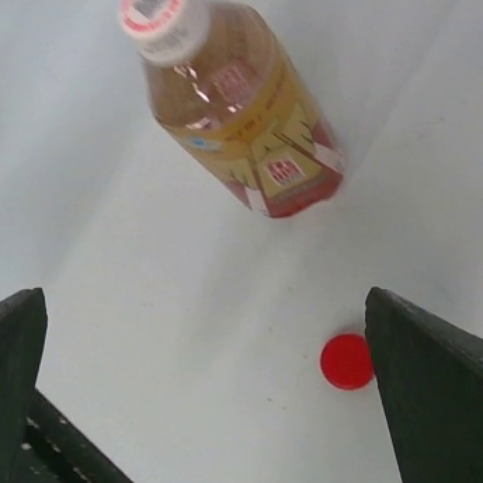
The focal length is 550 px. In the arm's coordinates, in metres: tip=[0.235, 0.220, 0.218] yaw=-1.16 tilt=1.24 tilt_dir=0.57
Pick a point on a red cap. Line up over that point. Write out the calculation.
Red cap: pixel (347, 367)
Where the gripper would land: (354, 360)
Error right in the picture: about -0.004 m
Error up in the picture: about -0.004 m
Picture right, in the arm's axes = (cos(yaw), sin(yaw)) = (cos(-1.16), sin(-1.16)) = (0.399, -0.917)
Picture up, in the arm's axes = (-sin(yaw), cos(yaw)) = (0.917, 0.399)
Move = error right * picture right + error up * picture up = -0.004 * (0.399, -0.917) + (-0.004) * (0.917, 0.399) = (-0.005, 0.002) m
Target = tip + move = (0.235, 0.220) + (-0.005, 0.002) = (0.230, 0.222) m
Length of the move = sqrt((-0.005)^2 + 0.002^2) = 0.005 m
Already lined up (within 0.02 m)? 0.005 < 0.02, so yes
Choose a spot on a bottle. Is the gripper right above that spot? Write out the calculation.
Bottle: pixel (228, 94)
Where the gripper would land: (354, 360)
Error right in the picture: about -0.012 m
Error up in the picture: about 0.095 m
Picture right, in the arm's axes = (cos(yaw), sin(yaw)) = (cos(-1.16), sin(-1.16)) = (0.399, -0.917)
Picture up, in the arm's axes = (-sin(yaw), cos(yaw)) = (0.917, 0.399)
Move = error right * picture right + error up * picture up = -0.012 * (0.399, -0.917) + 0.095 * (0.917, 0.399) = (0.082, 0.049) m
Target = tip + move = (0.235, 0.220) + (0.082, 0.049) = (0.317, 0.269) m
Length of the move = sqrt(0.082^2 + 0.049^2) = 0.096 m
Lined up (within 0.02 m)? 0.096 >= 0.02, so no
